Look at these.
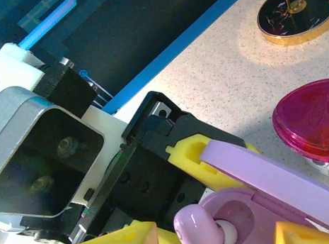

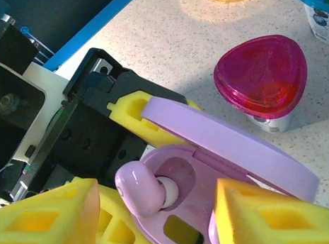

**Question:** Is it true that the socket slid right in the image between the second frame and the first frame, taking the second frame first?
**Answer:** yes

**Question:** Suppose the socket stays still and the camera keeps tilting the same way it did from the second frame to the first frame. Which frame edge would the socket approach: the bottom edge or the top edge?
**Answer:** the bottom edge

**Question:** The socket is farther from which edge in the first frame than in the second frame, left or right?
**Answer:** left

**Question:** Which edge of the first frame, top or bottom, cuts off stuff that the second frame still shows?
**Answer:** bottom

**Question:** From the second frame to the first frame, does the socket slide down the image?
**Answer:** yes

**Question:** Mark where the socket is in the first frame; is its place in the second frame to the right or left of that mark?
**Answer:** left

